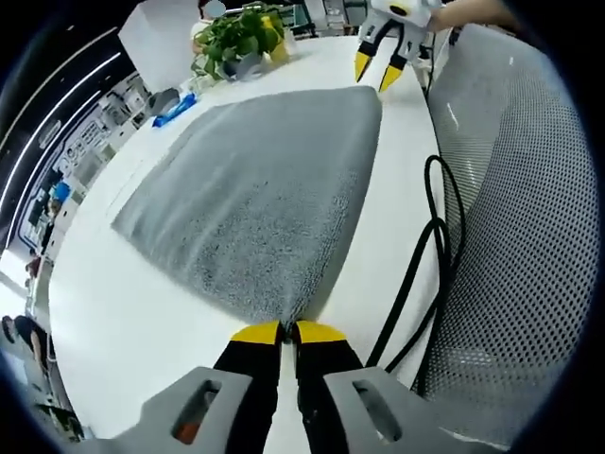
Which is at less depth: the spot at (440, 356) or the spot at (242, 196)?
spot at (440, 356)

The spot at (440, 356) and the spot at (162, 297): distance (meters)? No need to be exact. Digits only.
0.23

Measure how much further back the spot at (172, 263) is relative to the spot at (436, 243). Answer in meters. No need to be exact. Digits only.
0.05

